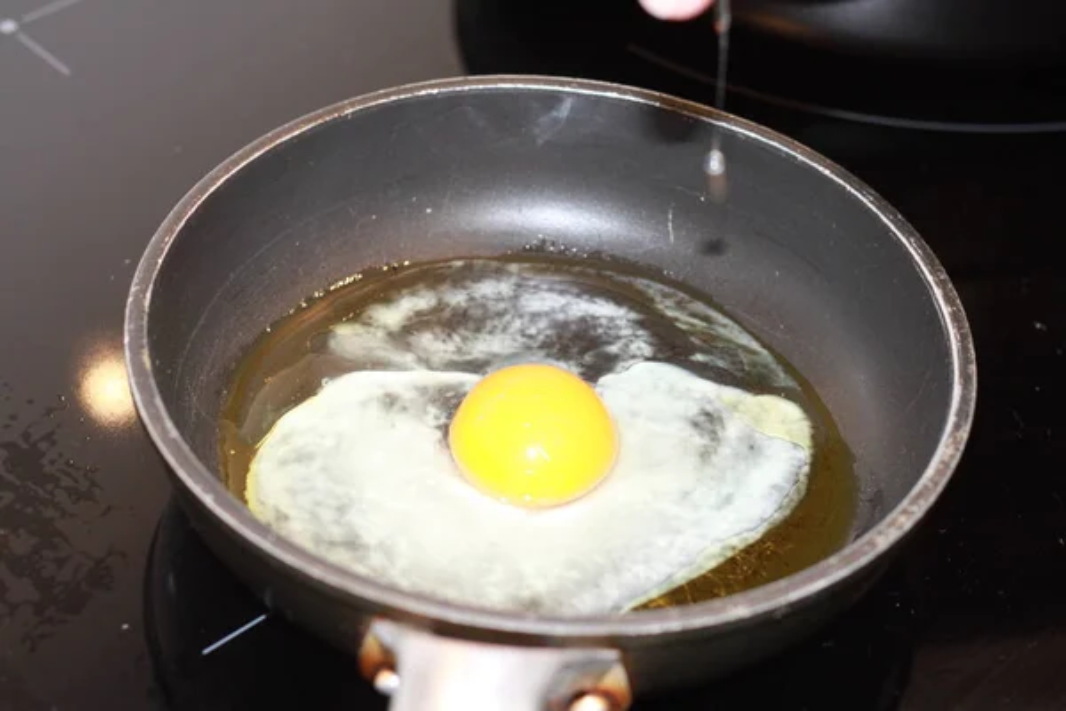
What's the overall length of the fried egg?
13.2cm
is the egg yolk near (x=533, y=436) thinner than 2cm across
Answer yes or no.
No
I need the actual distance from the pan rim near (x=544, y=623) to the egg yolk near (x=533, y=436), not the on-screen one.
8.7cm
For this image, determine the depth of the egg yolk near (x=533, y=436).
44.8cm
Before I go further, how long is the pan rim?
17.2cm
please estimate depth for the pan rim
36.8cm
